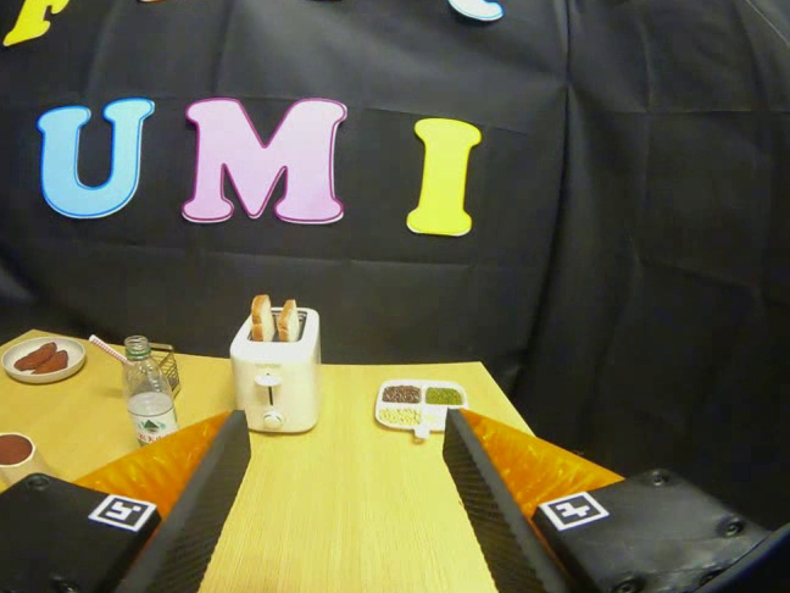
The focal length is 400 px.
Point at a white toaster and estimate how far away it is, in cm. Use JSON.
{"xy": [273, 364], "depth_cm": 51.9}
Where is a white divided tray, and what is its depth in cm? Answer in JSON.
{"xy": [404, 413], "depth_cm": 60.2}
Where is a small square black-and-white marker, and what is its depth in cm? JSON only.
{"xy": [571, 510], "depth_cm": 5.9}
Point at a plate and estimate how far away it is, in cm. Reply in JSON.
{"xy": [24, 345], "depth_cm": 67.2}
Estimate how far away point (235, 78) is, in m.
0.784
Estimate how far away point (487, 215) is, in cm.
88.8
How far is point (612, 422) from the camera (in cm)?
74.6
